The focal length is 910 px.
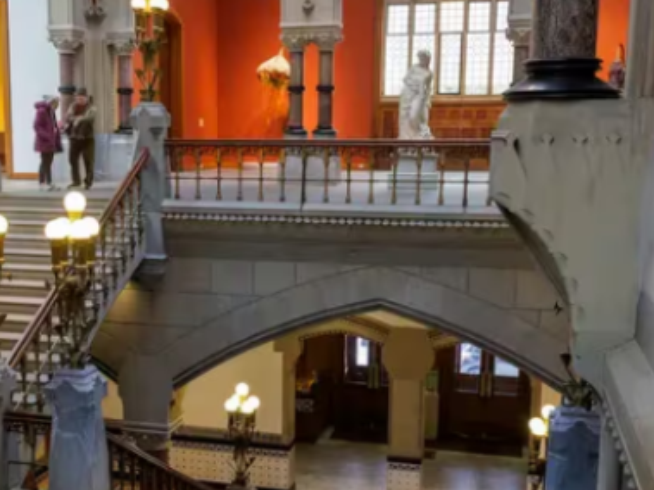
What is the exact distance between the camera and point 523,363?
10.5m

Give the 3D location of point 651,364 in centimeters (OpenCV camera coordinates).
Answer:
(86, 32, 248)

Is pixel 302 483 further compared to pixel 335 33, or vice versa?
pixel 302 483

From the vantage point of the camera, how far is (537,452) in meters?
12.7

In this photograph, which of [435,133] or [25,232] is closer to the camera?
[25,232]

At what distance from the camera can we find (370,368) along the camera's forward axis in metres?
19.7

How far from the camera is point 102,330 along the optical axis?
11.4m

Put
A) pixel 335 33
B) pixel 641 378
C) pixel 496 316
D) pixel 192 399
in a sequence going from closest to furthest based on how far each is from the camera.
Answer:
pixel 641 378, pixel 496 316, pixel 335 33, pixel 192 399

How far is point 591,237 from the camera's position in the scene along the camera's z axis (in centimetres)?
280

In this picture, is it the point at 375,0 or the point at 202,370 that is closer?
the point at 202,370

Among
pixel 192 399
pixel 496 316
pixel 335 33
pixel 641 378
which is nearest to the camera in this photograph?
pixel 641 378

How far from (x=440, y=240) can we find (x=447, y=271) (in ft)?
1.27

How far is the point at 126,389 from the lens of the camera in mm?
11411

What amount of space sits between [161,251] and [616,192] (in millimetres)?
8615

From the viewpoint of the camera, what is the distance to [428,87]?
13421mm

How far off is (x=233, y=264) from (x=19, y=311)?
256cm

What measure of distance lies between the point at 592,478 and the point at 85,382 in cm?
375

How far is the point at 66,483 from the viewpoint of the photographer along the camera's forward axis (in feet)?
22.6

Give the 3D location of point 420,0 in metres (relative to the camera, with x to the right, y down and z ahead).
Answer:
(1.82, -4.80, 18.33)

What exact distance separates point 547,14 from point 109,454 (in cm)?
560

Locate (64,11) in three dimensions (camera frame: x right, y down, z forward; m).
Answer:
(-4.06, -3.61, 14.09)

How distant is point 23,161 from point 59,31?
3436 millimetres

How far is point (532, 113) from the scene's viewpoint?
9.37 ft
